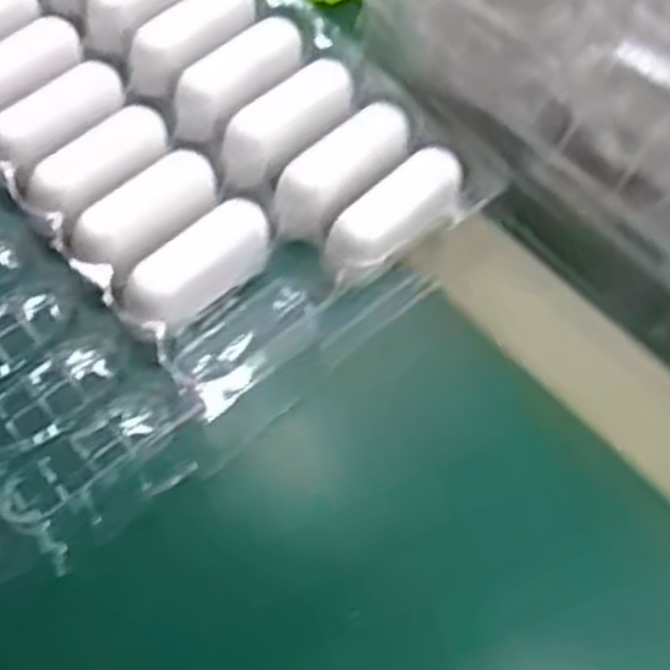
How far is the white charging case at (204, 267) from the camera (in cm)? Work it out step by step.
Edges: (128, 320), (267, 218)
Real size ~ 6.5 cm
Apparent size = sqrt((267 - 128)**2 + (320 - 218)**2) = 172 px
Focal length ~ 1020 px
Distance = focal length * real size / apparent size = 1020 * 6.5 / 172 = 38.5 cm
